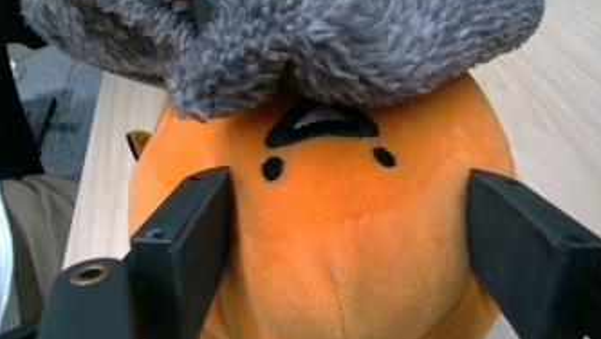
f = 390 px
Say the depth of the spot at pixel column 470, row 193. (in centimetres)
8.9cm
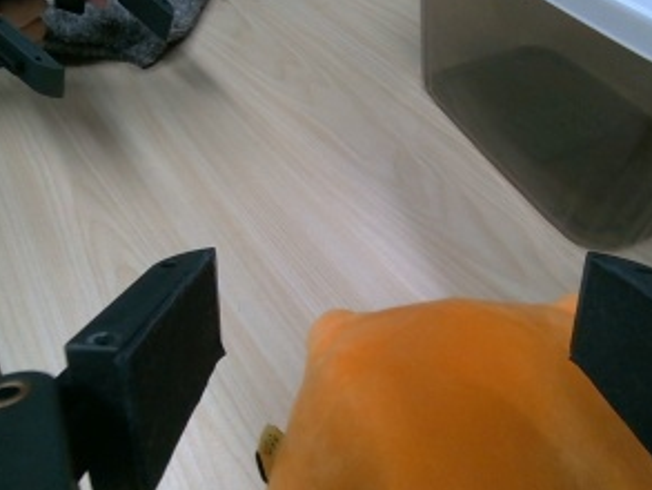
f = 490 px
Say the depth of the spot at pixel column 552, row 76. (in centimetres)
22.1cm
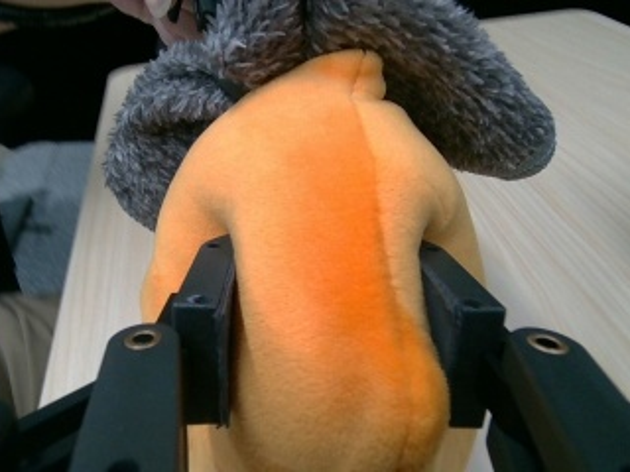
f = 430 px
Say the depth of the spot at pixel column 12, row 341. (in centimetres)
30.2cm
